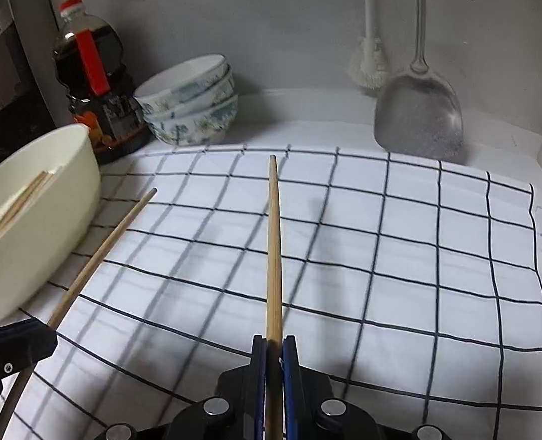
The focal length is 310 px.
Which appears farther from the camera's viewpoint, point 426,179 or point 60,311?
point 426,179

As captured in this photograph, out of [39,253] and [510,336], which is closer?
[510,336]

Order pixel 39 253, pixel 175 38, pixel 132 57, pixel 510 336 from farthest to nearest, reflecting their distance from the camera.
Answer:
pixel 132 57
pixel 175 38
pixel 39 253
pixel 510 336

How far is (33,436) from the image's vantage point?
0.413ft

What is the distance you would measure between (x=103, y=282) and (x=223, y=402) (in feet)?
0.657

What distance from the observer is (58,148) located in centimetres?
36.0

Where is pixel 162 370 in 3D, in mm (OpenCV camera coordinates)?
(-67, 90, 164)

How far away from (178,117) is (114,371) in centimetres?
25.7

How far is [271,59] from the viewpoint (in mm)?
363

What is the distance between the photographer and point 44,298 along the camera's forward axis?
222 millimetres

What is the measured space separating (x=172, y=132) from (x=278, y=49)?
0.549ft

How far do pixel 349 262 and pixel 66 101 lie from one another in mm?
526

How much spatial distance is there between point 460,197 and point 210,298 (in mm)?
216

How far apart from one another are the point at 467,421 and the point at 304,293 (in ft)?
0.425

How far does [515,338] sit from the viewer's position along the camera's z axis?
5.52 inches

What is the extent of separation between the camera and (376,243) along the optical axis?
0.218 meters

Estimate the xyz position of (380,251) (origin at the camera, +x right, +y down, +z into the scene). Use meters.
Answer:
(0.079, 0.021, 0.212)

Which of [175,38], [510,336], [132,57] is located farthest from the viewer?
[132,57]

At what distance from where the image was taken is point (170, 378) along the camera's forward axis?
16.0 cm

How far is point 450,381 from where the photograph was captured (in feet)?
0.438

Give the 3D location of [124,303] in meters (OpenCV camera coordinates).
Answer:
(-0.110, 0.059, 0.207)

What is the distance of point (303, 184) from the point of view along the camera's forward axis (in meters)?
0.268

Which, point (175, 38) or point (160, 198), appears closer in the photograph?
point (160, 198)
